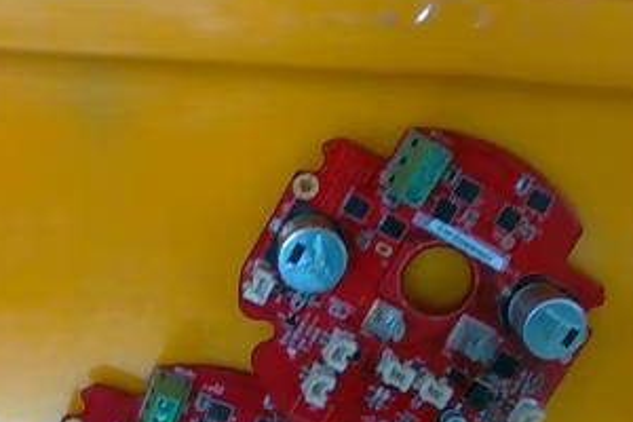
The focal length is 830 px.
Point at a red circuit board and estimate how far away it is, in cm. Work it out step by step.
Location: (361, 366)
Opposite edges: (273, 215), (561, 379)
Span in the image = sqrt((561 - 273)^2 + (379 - 215)^2) = 331 px
True span: about 9.0 cm
Depth = focal length * true span / span in the image = 830 * 9.0 / 331 = 22.6 cm
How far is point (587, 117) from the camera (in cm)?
20.7
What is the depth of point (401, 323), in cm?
21.5
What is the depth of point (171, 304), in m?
0.22
